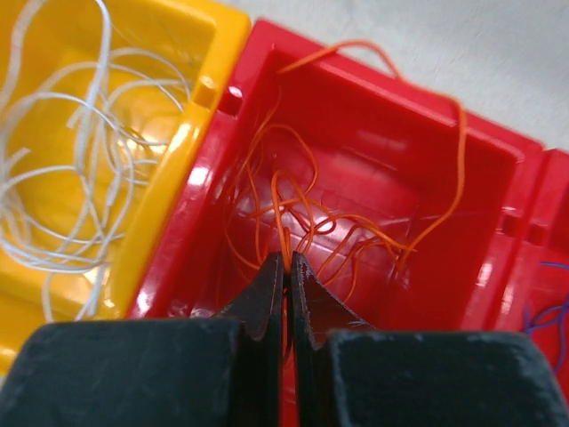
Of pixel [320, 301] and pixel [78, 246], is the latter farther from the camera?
Yes
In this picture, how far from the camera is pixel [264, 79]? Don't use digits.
Thirteen centimetres
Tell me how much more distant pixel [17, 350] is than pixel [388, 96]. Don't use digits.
Two centimetres
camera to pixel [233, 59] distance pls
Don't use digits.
Twelve centimetres
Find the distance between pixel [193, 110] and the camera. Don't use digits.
Twelve centimetres
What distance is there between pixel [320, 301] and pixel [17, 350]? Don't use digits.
Fourteen centimetres
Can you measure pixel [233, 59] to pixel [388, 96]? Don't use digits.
Six centimetres
